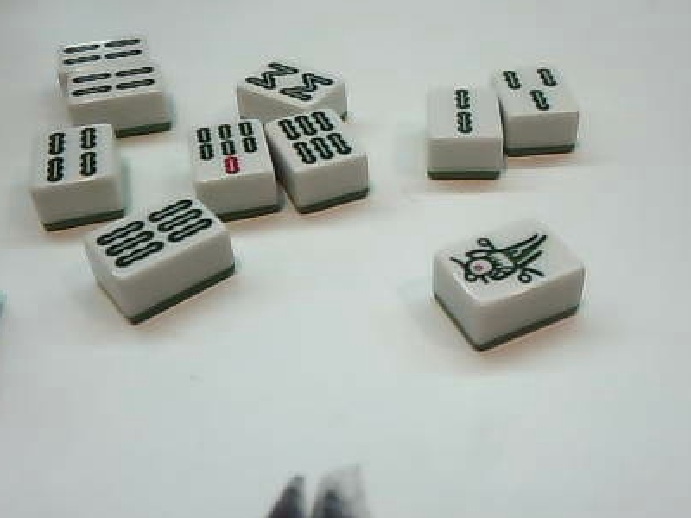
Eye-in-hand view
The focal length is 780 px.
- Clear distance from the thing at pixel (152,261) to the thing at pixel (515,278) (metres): 0.076
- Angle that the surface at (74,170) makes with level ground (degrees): 3
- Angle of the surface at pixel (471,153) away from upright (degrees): 2
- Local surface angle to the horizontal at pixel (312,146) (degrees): 0
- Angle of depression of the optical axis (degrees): 42
